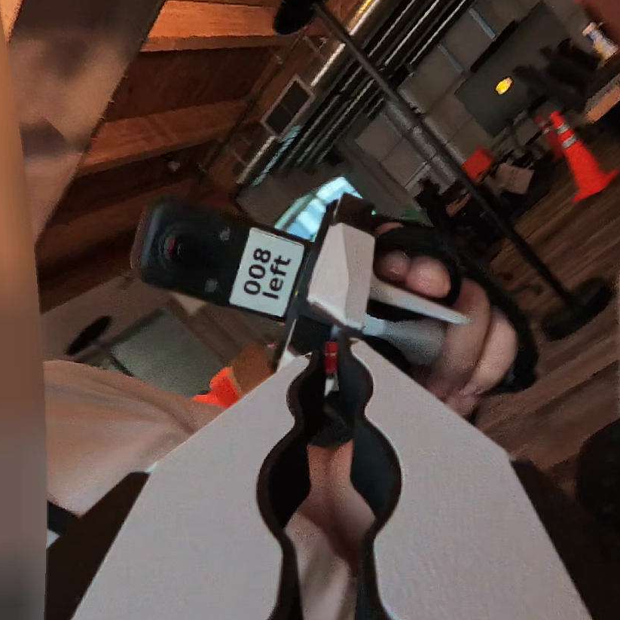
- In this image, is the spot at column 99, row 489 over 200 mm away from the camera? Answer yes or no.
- yes
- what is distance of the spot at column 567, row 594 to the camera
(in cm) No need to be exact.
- roughly 7 cm
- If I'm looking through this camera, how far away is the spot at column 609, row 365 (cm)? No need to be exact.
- roughly 223 cm
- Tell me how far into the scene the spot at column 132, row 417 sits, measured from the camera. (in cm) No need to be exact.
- roughly 37 cm
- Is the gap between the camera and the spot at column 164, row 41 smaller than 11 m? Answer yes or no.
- yes
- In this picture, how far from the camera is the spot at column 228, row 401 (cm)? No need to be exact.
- roughly 323 cm
